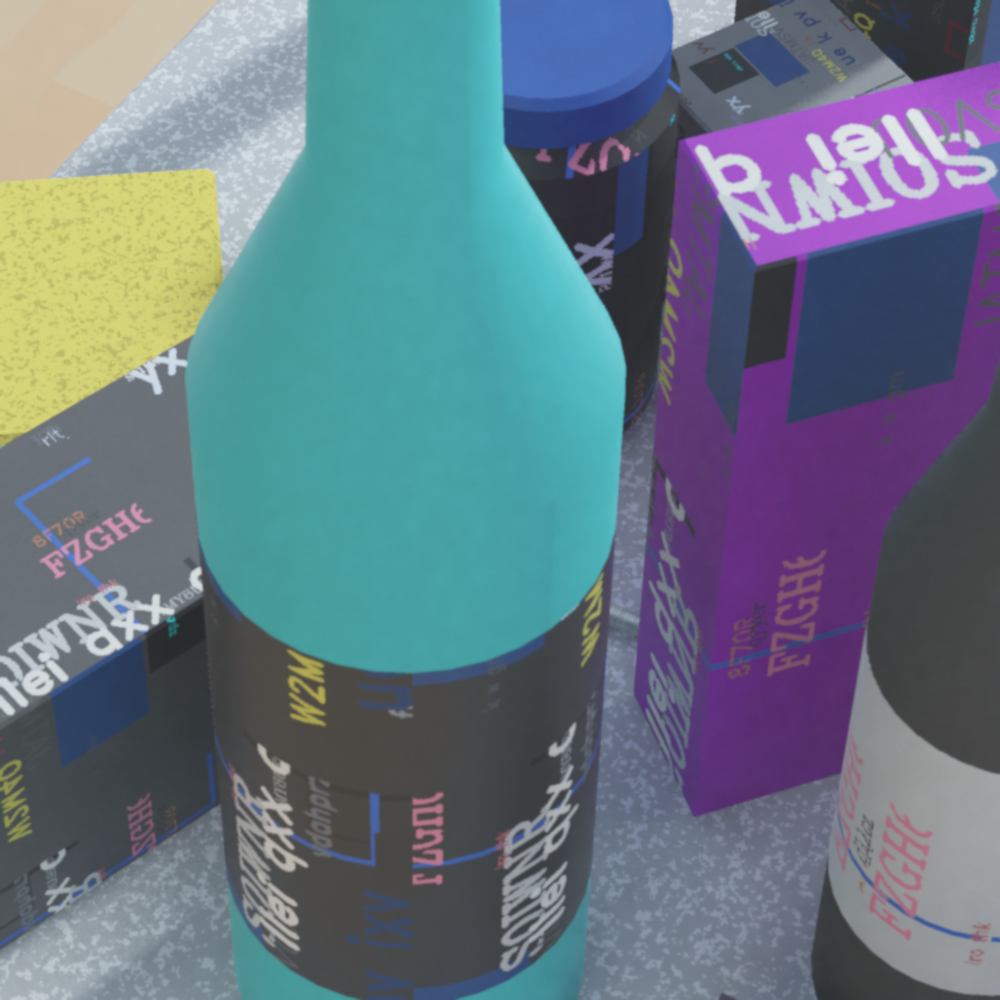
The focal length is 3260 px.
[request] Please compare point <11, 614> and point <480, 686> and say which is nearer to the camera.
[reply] point <480, 686>
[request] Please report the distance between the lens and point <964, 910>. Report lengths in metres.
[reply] 0.632 metres
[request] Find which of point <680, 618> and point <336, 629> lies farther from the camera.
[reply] point <680, 618>
